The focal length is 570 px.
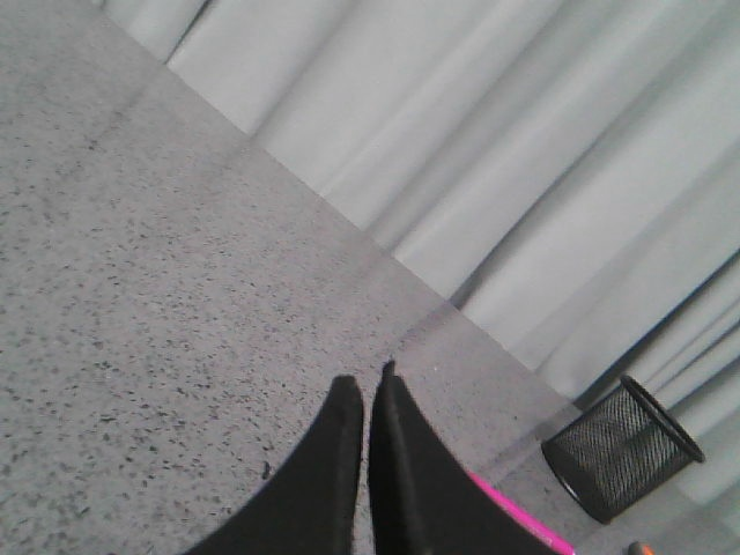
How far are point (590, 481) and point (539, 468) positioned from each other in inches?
1.64

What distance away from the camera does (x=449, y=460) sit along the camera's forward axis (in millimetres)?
82

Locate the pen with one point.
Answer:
(520,522)

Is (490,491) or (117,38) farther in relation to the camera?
(117,38)

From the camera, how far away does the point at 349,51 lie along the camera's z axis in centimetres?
58.7

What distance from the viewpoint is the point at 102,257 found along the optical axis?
0.268 metres

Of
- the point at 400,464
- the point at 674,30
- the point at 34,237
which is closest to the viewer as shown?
the point at 400,464

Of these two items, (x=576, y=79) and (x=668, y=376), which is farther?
(x=668, y=376)

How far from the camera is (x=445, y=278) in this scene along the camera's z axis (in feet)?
2.199

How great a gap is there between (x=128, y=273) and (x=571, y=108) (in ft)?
1.560

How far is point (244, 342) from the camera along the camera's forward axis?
298 mm

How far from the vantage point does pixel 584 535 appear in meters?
0.427

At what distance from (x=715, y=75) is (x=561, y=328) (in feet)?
1.048

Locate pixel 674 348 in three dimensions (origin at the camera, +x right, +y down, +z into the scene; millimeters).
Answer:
(380, 117, 719)

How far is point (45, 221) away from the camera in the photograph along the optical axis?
260mm

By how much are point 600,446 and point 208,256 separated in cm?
34.9

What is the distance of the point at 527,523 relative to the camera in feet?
1.143

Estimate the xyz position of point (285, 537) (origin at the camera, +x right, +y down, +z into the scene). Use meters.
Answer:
(-0.009, 0.031, 0.063)

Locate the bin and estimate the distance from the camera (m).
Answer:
(622, 449), 0.456 m
